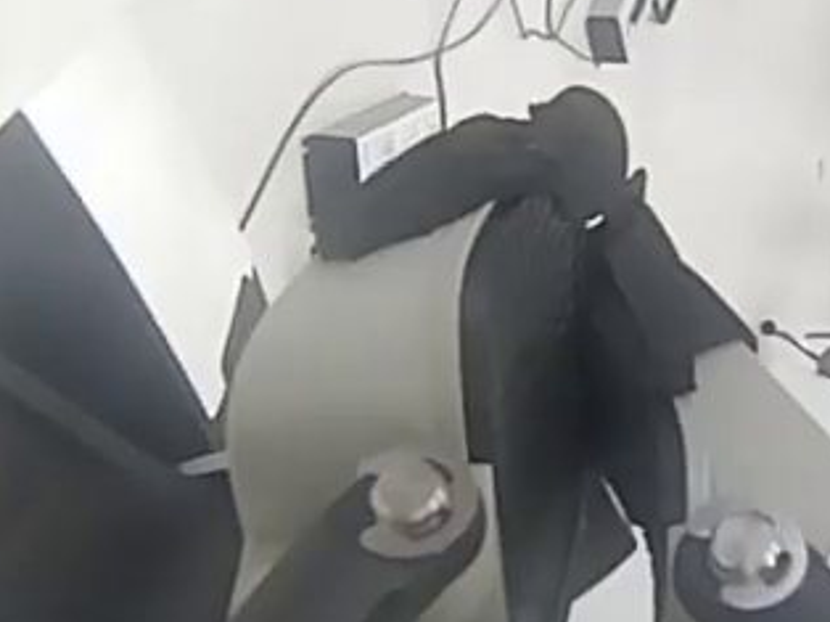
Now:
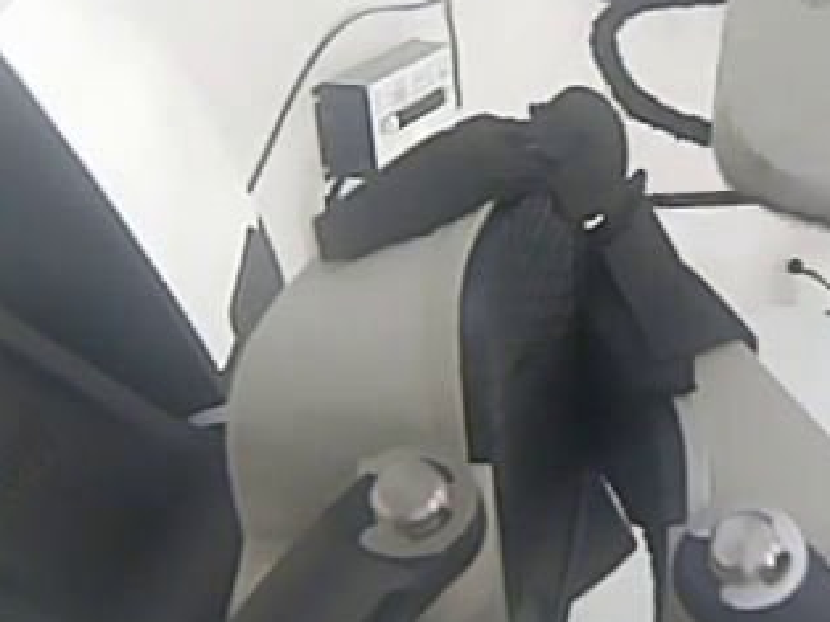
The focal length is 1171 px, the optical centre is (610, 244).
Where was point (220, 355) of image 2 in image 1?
[211, 403]
